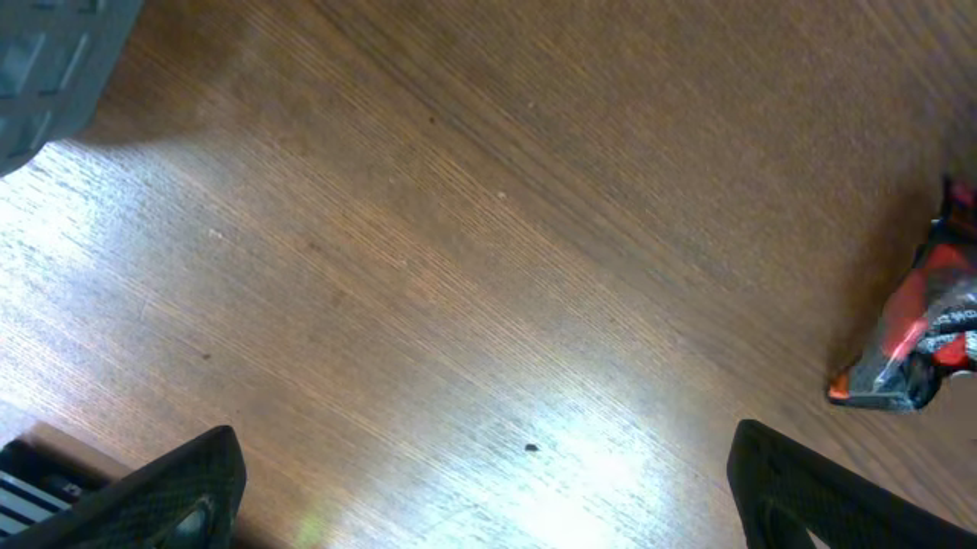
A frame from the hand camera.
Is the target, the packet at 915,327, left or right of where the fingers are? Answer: right
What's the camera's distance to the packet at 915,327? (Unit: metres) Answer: 0.260
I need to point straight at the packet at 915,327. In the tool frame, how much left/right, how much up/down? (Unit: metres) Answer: right: 0.226, then down: 0.067
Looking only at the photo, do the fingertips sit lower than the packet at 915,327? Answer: yes
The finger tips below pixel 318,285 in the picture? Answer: yes
